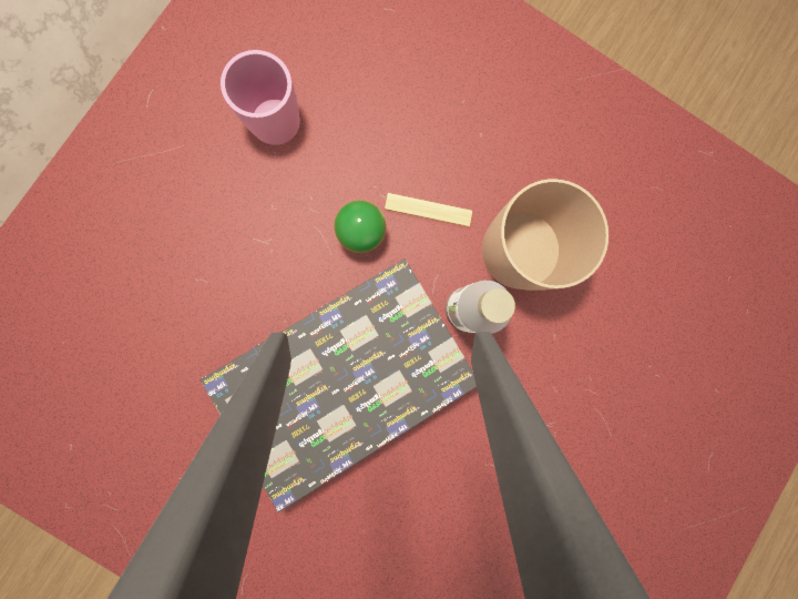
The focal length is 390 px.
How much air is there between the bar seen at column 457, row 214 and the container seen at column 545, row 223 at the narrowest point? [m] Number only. 0.021
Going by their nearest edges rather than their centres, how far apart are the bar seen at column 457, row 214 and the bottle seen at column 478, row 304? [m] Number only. 0.072
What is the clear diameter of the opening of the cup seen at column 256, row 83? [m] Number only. 0.060
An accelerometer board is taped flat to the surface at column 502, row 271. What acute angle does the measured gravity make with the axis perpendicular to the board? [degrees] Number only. 86
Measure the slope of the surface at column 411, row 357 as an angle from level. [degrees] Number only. 0
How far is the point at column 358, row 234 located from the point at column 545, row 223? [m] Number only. 0.225
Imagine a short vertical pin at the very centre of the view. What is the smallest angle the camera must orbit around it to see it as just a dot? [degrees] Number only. 5
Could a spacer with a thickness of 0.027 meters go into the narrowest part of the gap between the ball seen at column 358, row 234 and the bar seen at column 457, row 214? no
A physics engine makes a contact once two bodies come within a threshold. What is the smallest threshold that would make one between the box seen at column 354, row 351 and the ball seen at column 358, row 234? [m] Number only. 0.026
